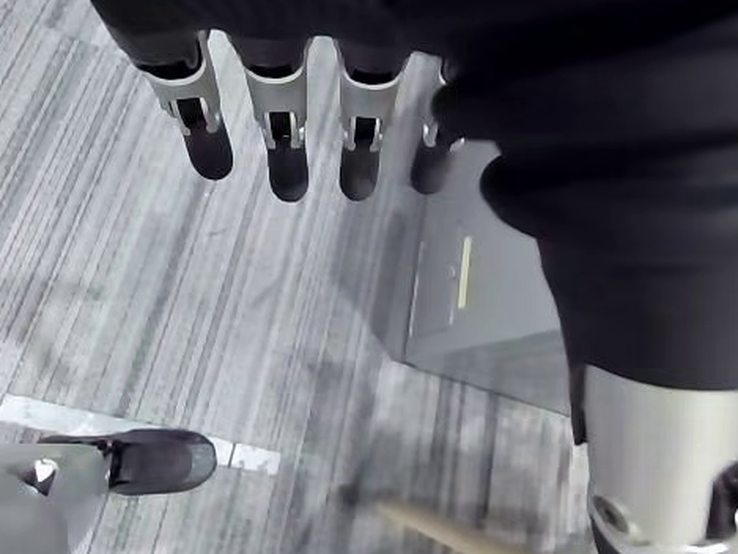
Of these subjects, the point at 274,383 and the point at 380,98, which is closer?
the point at 380,98

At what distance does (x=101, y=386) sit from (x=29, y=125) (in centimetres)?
32.9

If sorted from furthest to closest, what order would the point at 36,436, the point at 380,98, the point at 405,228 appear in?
the point at 405,228
the point at 36,436
the point at 380,98

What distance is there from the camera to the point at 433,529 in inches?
22.95

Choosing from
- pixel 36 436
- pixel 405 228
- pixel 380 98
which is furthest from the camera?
pixel 405 228

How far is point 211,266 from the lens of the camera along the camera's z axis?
2.018ft

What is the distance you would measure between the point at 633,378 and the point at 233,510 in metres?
0.59

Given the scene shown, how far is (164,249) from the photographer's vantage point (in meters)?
0.60

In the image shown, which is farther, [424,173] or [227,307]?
[227,307]

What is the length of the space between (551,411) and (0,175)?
0.80 metres

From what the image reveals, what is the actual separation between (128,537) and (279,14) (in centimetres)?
59.8

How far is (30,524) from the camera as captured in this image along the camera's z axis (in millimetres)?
251

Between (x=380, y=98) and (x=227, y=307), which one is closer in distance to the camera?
(x=380, y=98)

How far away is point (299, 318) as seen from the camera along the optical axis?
0.64m

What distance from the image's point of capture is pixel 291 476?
59.2cm

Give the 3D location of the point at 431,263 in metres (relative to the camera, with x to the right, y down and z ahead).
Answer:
(0.096, -0.021, 0.723)

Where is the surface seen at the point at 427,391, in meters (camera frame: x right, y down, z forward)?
(0.082, 0.160, 0.675)

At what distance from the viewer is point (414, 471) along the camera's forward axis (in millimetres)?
644

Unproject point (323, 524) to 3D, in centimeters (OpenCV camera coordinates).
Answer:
(-5.5, 29.9, 59.2)

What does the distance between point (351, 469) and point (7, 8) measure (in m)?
0.73

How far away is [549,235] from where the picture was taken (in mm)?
62

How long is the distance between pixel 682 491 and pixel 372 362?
598mm

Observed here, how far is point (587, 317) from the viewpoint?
64 millimetres
